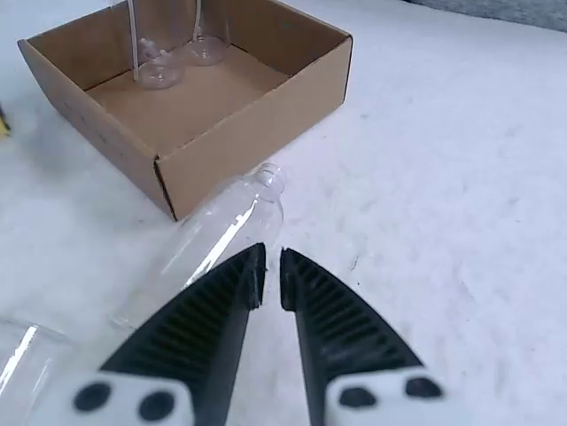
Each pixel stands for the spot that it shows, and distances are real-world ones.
point 48,170 → point 31,136 length: 4.0 centimetres.
point 510,311 depth: 19.5 centimetres.
point 234,221 camera range: 21.6 centimetres.
distance from point 510,311 to point 234,221: 14.6 centimetres.
estimated depth of point 443,366: 18.0 centimetres.
point 48,170 camera distance: 25.4 centimetres.
camera range to point 31,136: 27.4 centimetres.
nearest pick (point 496,234, point 549,154): Point 496,234.
